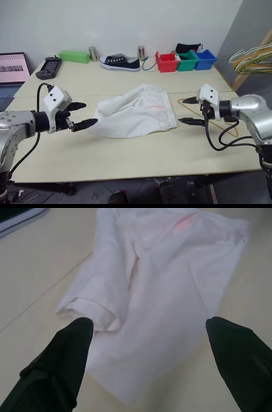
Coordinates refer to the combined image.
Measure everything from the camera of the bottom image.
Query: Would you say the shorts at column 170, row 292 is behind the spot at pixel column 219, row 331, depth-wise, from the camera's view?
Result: Yes.
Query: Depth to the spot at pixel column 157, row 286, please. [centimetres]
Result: 24.7 centimetres.
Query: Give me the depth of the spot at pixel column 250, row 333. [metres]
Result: 0.072 metres.
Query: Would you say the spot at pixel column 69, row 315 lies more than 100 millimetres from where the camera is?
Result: Yes.
